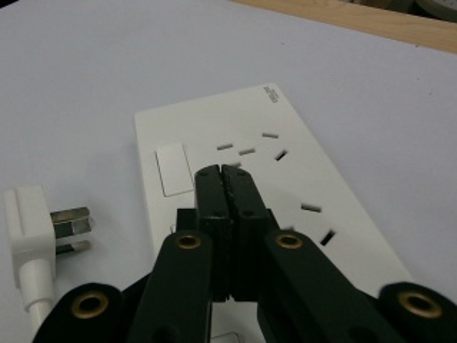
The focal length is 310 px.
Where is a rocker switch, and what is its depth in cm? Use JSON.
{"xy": [172, 170], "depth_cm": 14.2}
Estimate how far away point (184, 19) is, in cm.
29.4
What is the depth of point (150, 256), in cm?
14.4
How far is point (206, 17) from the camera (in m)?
0.293
